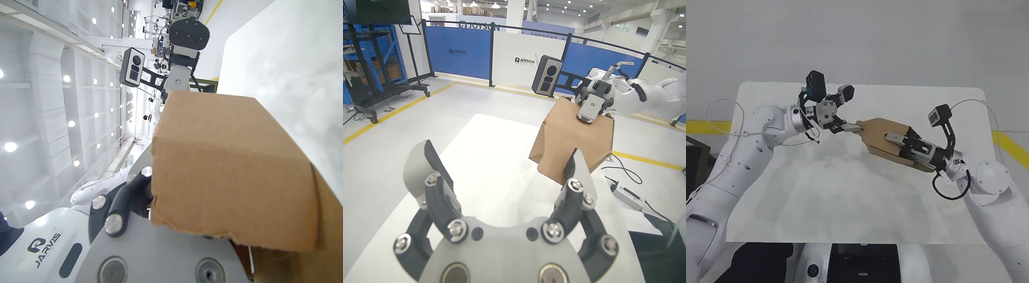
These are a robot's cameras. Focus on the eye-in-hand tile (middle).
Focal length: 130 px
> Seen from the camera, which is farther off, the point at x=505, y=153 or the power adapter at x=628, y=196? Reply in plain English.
The power adapter at x=628, y=196 is more distant.
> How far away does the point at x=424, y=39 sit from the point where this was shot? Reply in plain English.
Estimated at 2.66 meters.
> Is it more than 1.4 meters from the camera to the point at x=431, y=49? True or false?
true
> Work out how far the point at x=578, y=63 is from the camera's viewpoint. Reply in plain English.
2.43 meters from the camera.
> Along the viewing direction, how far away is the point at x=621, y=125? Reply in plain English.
Roughly 2.21 meters.
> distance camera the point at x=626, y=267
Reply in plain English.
The depth is 0.25 meters.
